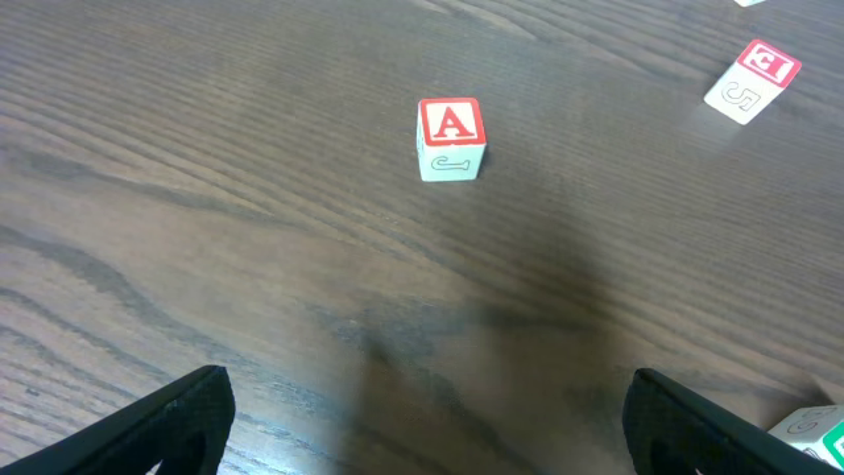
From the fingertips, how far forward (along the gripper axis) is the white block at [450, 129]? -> About 13.6 cm, forward only.
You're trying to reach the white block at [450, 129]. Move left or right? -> Right, that's it.
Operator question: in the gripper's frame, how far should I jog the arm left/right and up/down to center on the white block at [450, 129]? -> It's 1.2 cm to the right and 2.8 cm up.
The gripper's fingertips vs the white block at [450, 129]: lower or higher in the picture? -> In the picture, the gripper's fingertips appear lower than the white block at [450, 129].
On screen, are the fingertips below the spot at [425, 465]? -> No.
